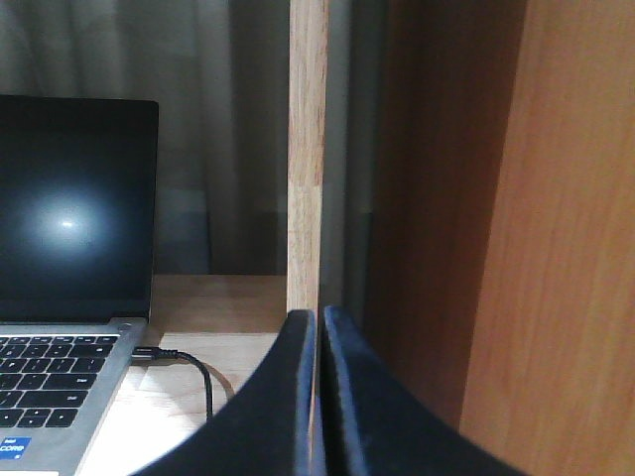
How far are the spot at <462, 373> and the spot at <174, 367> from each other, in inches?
~9.7in
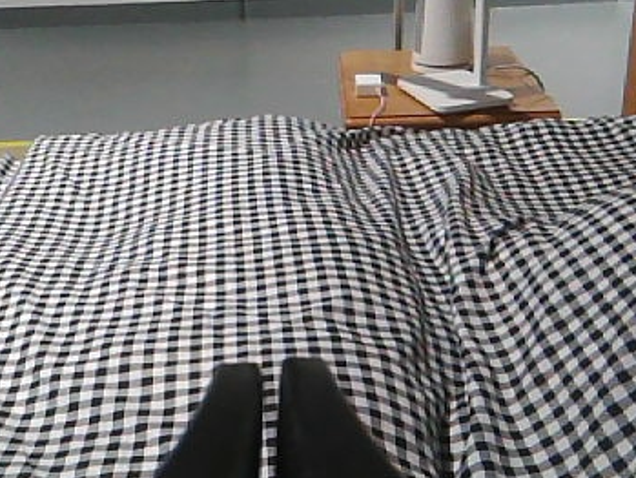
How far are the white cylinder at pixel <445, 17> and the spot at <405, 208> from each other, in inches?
~30.9in
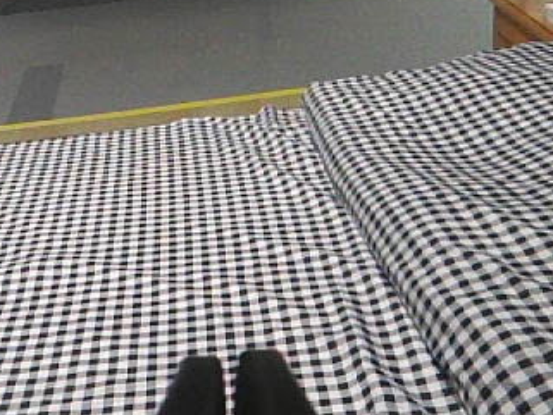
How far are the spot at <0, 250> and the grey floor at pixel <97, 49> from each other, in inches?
~108.8in
